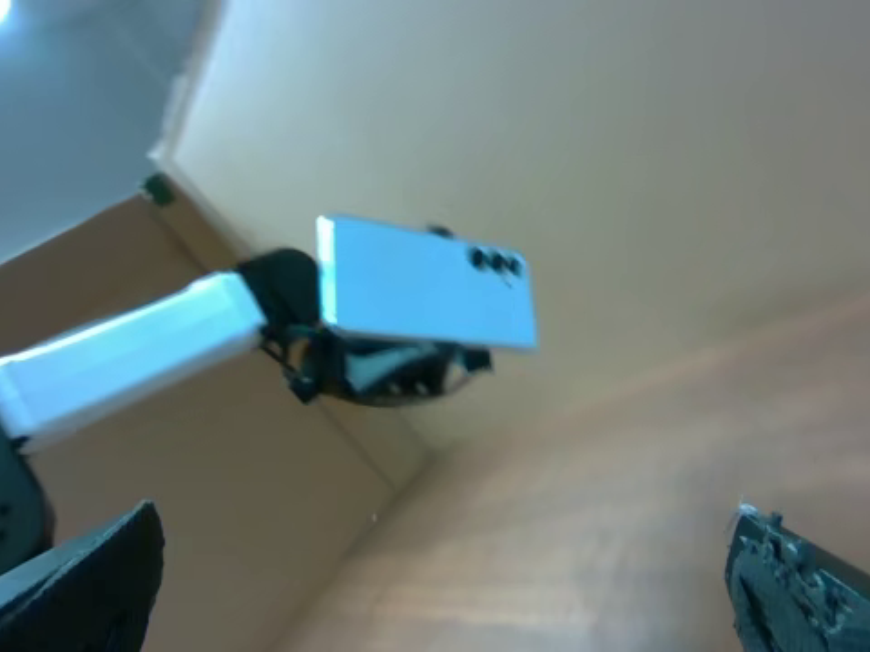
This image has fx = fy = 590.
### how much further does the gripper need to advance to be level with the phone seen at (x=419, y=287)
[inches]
roughly 9.9 inches

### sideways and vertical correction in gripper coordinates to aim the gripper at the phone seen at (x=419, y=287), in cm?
left: 1.8 centimetres; down: 5.3 centimetres

